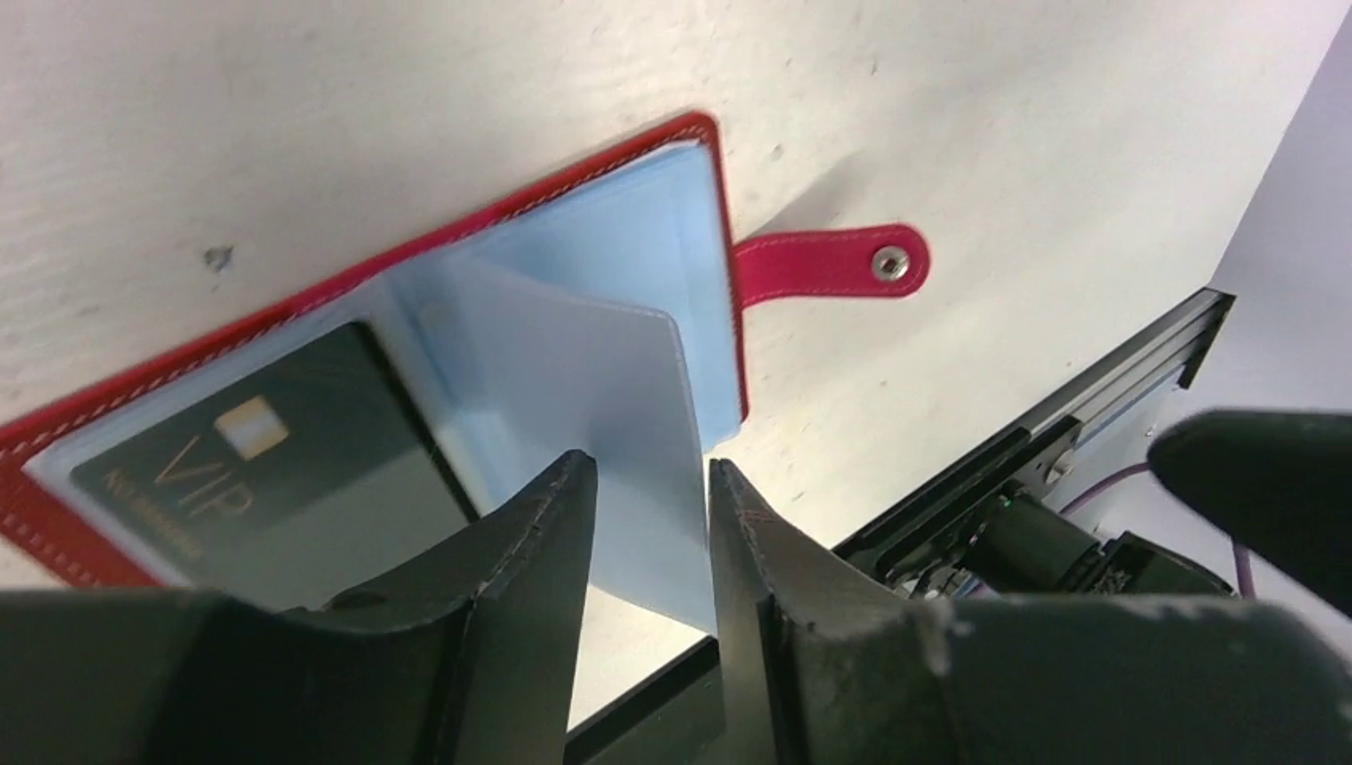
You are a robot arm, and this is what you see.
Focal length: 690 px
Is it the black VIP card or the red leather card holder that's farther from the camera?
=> The red leather card holder
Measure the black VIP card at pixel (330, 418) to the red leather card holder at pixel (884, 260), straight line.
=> ~14.1 centimeters
